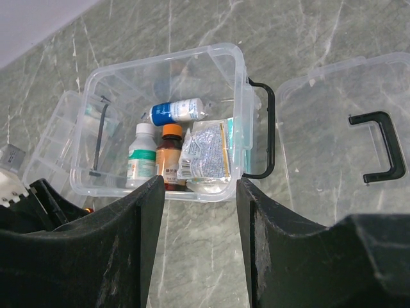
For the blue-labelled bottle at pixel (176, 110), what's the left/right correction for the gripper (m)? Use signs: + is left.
+0.047

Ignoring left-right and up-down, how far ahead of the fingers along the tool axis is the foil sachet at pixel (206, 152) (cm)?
12.6

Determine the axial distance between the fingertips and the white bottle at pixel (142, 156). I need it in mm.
146

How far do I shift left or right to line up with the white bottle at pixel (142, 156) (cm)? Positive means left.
+9.6

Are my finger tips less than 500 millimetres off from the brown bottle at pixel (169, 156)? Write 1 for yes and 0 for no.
1

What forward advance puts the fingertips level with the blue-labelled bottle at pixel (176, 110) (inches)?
8.1

